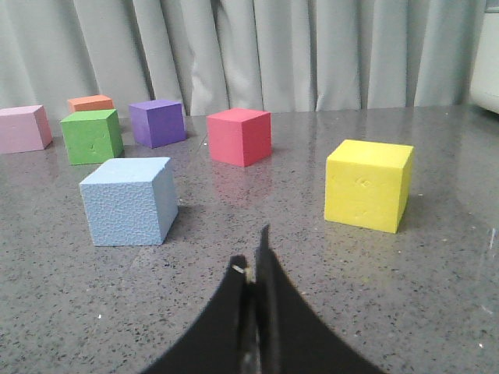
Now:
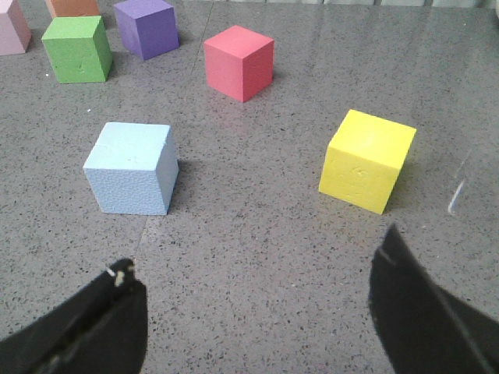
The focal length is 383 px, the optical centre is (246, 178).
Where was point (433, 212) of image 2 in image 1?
[451, 229]
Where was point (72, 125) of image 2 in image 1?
[77, 189]
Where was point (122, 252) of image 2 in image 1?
[109, 275]
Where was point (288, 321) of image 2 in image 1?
hidden
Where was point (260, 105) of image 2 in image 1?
[260, 168]
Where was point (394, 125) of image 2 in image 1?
[390, 145]
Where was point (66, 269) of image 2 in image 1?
[45, 291]
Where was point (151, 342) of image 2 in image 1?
[132, 352]
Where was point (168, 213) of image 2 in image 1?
[164, 243]
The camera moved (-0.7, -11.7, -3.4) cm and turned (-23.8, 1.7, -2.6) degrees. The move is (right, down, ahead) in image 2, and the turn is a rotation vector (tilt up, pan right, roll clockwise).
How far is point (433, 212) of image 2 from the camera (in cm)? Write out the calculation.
Same point in image 1: (451, 229)
Lens distortion: small
With the camera's turn undone = (451, 229) rotated by (23.8, -1.7, 2.6) degrees = (443, 77)
Shift in y = 77 - 212 = -135 px
Pixels from centre = 77 - 178 = -101 px
Depth = (focal length * move down - pixels from centre * move ahead) / shift = (383 * (-11.7) - (-101) * (-3.4)) / (-135) = (-4481.1 - 343.4) / (-135) = -4824.5 / (-135) = 35.7 cm
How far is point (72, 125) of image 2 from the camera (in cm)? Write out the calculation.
Same point in image 1: (77, 189)
Lens distortion: small
With the camera's turn undone = (77, 189) rotated by (23.8, -1.7, 2.6) degrees = (52, 12)
Shift in y = 12 - 125 = -113 px
Pixels from centre = 12 - 178 = -166 px
Depth = (focal length * move down - pixels from centre * move ahead) / shift = (383 * (-11.7) - (-166) * (-3.4)) / (-113) = (-4481.1 - 564.4) / (-113) = -5045.5 / (-113) = 44.7 cm
